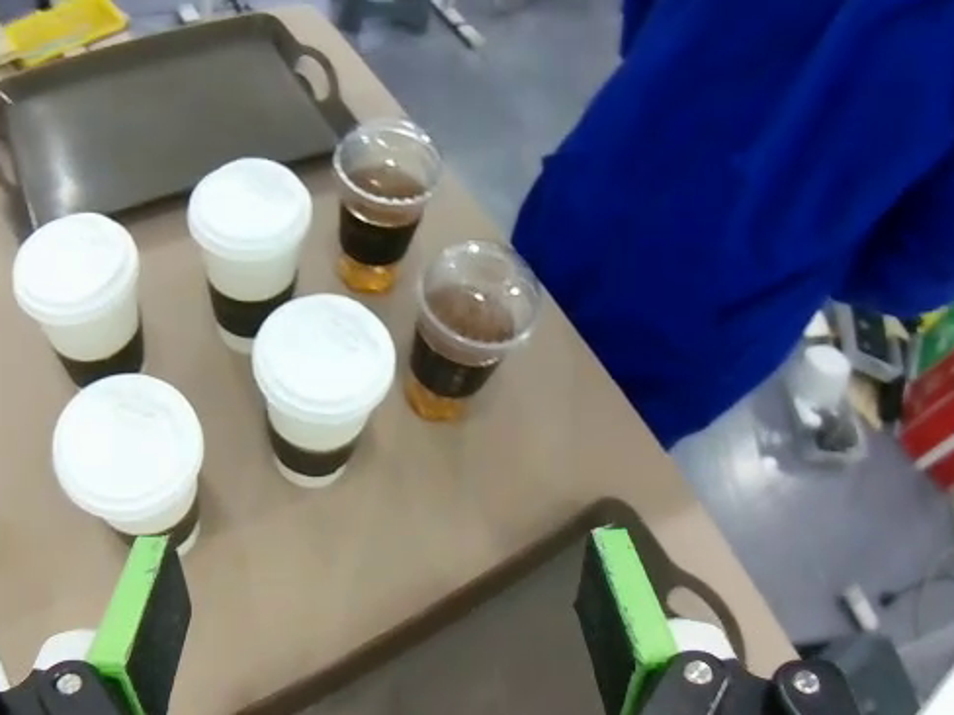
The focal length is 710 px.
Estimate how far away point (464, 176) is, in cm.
208.7
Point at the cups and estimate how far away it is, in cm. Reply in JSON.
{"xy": [325, 379], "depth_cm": 42.9}
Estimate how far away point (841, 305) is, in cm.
202.5
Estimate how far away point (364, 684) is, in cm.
48.3
